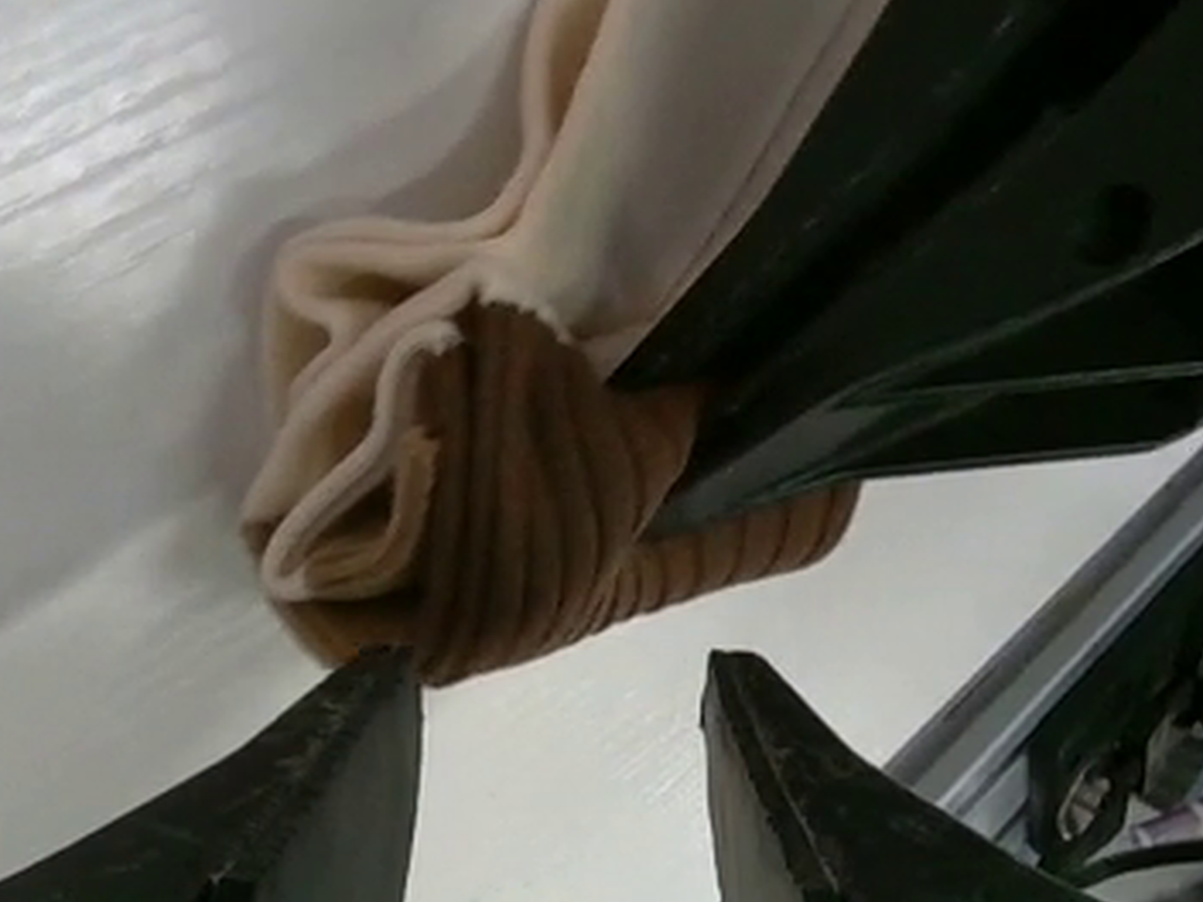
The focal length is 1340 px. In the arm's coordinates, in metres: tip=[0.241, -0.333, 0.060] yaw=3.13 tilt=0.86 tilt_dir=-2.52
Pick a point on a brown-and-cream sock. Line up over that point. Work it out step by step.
Brown-and-cream sock: pixel (538, 507)
Going straight down, the gripper lands at: (460, 613)
Offset right in the image: about 0.010 m
Offset up in the image: about 0.012 m
Image right, in the arm's axes = (cos(yaw), sin(yaw)) = (cos(3.13), sin(3.13)) = (-1.000, 0.012)
Image up, in the arm's axes = (-sin(yaw), cos(yaw)) = (-0.012, -1.000)
Move = offset right * image right + offset up * image up = 0.010 * (-1.000, 0.012) + 0.012 * (-0.012, -1.000) = (-0.010, -0.012) m
Goal = tip + move = (0.241, -0.333) + (-0.010, -0.012) = (0.231, -0.345) m
Length of the move = sqrt((-0.010)^2 + (-0.012)^2) = 0.016 m
Lined up before the move (within 0.02 m)? 0.016 < 0.02, so yes
